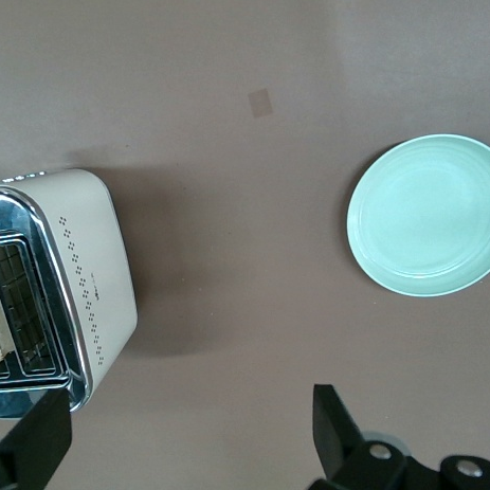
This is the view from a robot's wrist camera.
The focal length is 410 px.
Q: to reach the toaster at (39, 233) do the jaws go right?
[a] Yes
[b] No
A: [b]
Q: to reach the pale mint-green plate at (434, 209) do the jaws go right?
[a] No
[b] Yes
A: [b]
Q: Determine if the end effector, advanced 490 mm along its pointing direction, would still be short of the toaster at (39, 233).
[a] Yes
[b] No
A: [b]
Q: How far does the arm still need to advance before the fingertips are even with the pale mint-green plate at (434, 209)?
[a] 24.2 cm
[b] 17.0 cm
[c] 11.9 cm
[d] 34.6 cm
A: [d]
